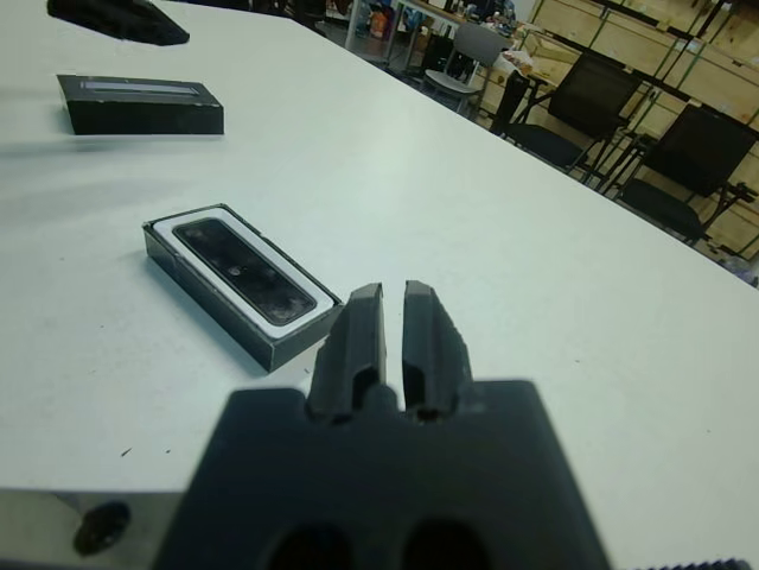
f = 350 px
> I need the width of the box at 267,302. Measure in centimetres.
5.3 centimetres
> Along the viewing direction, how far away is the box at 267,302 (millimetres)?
176 millimetres
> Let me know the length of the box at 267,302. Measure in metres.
0.107 metres
